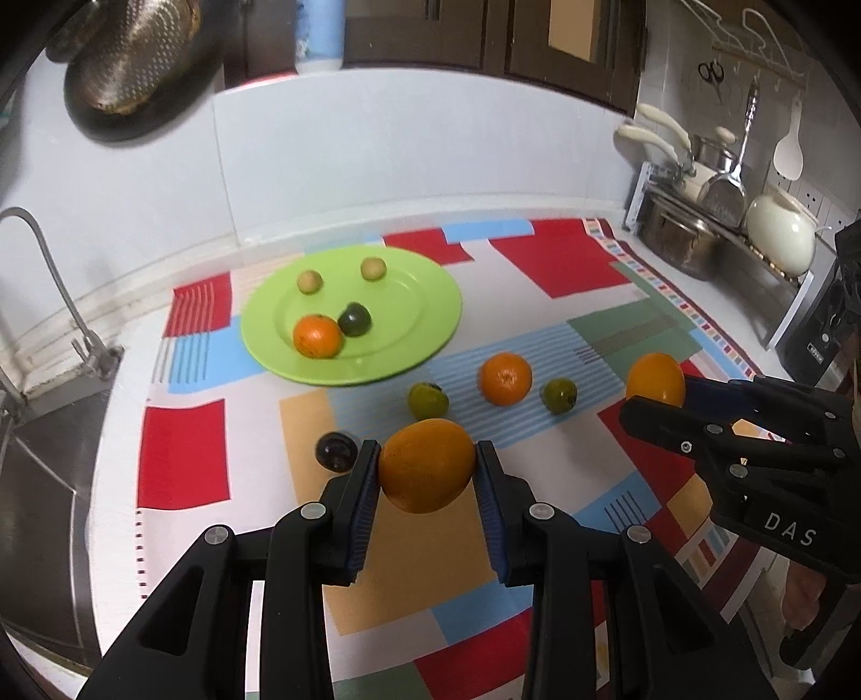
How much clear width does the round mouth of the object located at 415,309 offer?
8 in.
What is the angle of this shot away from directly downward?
46°.
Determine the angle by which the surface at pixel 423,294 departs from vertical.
71°.
